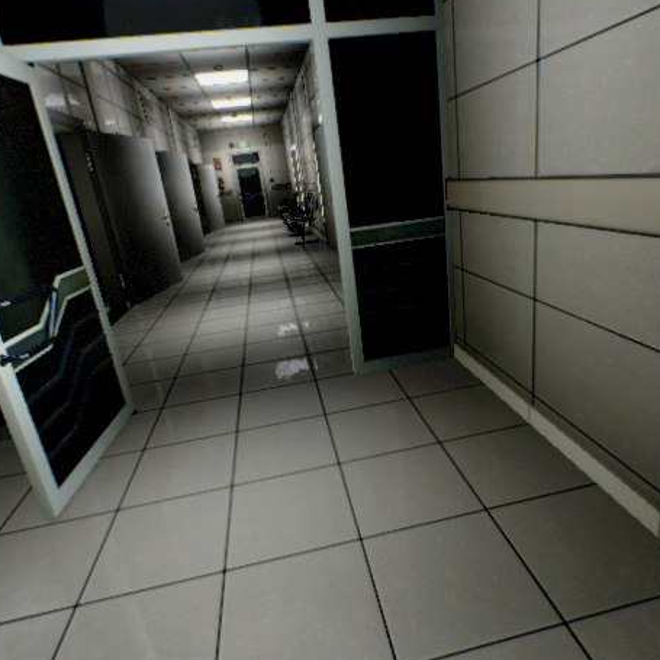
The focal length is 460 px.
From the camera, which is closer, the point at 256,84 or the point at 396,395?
the point at 396,395

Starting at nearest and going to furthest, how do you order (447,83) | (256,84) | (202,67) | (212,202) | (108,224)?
(447,83), (108,224), (202,67), (256,84), (212,202)

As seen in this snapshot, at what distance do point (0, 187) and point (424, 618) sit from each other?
2.36 meters

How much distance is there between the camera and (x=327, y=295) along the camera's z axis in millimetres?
5346

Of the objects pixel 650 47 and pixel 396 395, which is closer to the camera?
pixel 650 47

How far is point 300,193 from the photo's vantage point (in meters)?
13.4

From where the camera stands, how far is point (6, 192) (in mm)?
2115

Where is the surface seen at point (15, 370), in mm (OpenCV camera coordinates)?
(-1290, 169, 1978)

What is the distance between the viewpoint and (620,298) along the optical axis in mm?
1551

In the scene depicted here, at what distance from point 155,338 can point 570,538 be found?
3.96 m

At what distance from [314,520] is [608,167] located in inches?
66.0

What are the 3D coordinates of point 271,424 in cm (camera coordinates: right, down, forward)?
(-32, 54, 265)

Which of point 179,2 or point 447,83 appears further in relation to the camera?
point 447,83

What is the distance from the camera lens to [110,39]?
2.40 meters

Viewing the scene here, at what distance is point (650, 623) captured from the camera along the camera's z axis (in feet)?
4.13

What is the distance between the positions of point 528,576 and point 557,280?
1.13 metres

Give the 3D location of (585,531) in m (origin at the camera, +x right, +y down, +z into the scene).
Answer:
(0.91, 0.72, 1.60)

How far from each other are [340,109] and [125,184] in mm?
4215

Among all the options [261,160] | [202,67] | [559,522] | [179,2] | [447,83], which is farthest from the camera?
[261,160]

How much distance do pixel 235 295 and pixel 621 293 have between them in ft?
16.2

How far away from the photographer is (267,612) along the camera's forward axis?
1.49 m

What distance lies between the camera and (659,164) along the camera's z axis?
4.30ft

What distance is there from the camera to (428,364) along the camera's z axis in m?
3.13
